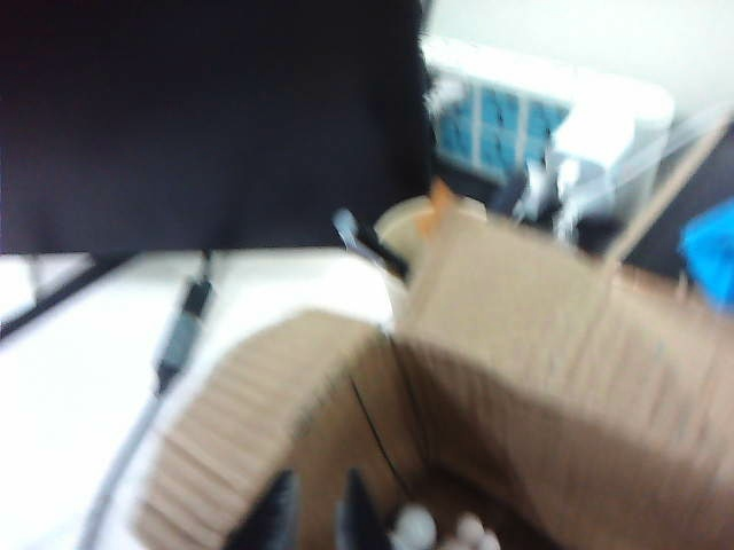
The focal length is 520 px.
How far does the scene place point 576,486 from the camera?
18.6 cm

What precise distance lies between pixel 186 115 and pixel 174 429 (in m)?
0.17

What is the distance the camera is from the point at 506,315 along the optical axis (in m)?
0.18

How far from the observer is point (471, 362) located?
17.7 cm

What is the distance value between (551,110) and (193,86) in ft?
0.82

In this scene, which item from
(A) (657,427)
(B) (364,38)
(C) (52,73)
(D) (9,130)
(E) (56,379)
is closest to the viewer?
(A) (657,427)

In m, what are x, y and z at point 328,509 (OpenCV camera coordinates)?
(-0.017, 0.090, 0.199)

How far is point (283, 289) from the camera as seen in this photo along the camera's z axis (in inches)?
16.16

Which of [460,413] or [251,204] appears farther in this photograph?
[251,204]

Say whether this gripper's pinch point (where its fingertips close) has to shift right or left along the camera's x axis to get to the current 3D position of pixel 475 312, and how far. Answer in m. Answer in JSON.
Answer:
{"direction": "right", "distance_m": 0.045}

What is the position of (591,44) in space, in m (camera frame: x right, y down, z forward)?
(0.159, -0.168, 0.383)

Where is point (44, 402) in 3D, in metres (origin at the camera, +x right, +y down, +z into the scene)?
(-0.228, 0.090, 0.363)

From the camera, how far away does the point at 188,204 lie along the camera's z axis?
33.3 centimetres

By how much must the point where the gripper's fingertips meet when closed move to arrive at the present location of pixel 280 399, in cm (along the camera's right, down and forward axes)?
(-2.3, 0.6, 8.4)

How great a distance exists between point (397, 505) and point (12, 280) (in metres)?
0.39

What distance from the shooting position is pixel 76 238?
1.210 ft

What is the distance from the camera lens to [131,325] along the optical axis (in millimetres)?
404

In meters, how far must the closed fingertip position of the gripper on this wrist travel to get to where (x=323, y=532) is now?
0.12

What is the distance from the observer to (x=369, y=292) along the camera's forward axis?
397 millimetres

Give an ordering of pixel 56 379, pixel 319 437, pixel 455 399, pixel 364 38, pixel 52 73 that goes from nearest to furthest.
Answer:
1. pixel 319 437
2. pixel 455 399
3. pixel 364 38
4. pixel 52 73
5. pixel 56 379

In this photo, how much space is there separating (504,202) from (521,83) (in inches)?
5.32

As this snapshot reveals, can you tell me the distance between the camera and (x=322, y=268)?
42.2 centimetres

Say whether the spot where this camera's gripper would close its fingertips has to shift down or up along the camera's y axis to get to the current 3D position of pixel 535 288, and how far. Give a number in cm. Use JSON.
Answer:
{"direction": "up", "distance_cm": 3.2}

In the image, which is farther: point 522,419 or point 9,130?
point 9,130

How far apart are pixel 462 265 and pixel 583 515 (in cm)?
10.4

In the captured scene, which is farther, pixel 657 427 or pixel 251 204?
pixel 251 204

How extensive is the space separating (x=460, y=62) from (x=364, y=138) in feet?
0.61
